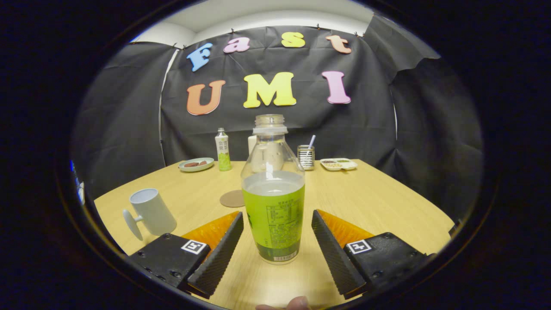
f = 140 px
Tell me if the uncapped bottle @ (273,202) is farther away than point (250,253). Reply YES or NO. NO
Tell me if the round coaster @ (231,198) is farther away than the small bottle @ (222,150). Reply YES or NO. NO
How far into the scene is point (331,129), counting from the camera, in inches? Looks like 30.0 in.
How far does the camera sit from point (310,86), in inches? Looks like 28.5 in.
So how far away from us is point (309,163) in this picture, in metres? That's 0.577 m.
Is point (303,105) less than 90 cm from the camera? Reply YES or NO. YES
